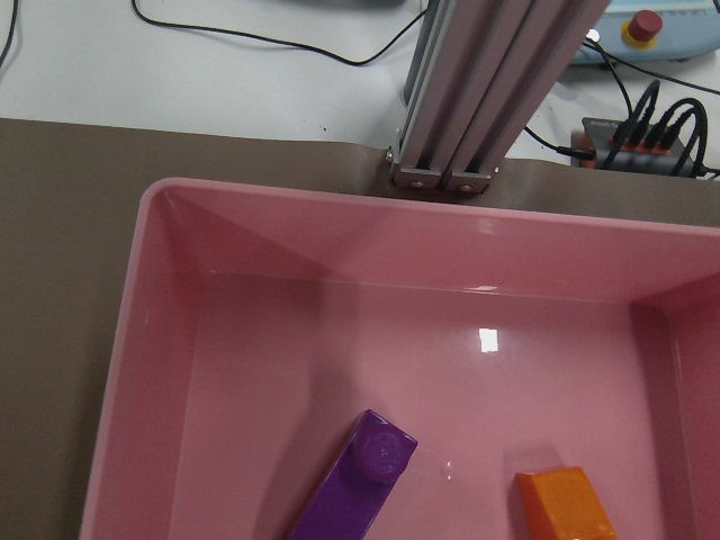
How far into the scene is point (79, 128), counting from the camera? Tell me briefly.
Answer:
That's 0.356m.
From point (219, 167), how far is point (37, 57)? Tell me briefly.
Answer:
Somewhere around 0.292m.
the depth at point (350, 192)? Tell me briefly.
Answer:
Approximately 0.357m.
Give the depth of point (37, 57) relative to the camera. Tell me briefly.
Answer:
I'd estimate 0.500m.
